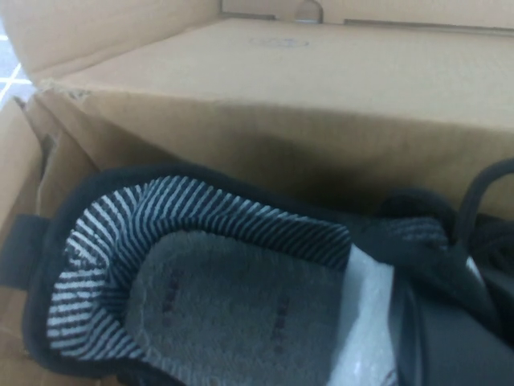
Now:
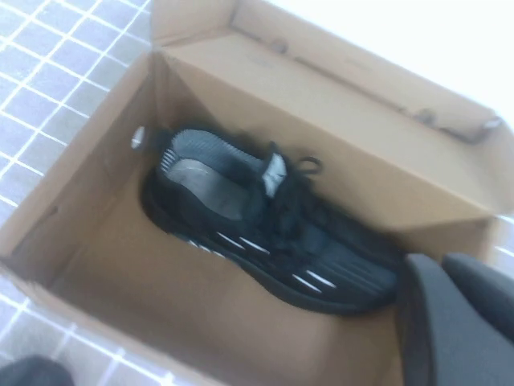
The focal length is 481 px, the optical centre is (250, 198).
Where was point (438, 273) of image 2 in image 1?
on the gripper
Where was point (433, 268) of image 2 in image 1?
on the gripper
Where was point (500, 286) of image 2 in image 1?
on the gripper
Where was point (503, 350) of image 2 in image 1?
on the gripper
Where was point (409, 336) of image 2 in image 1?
on the gripper
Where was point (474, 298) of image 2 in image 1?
on the gripper
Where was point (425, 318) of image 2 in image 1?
on the gripper
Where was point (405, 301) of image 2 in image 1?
on the gripper
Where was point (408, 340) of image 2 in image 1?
on the gripper
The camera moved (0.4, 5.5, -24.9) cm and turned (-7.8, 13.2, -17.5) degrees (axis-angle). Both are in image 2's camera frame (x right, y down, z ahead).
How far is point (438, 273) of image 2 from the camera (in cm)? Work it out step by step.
Same point in image 1: it moves with the camera, so can't triangulate
Depth ≈ 10.4 cm
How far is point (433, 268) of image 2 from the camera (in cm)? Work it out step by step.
Same point in image 1: it moves with the camera, so can't triangulate
Depth ≈ 10.6 cm
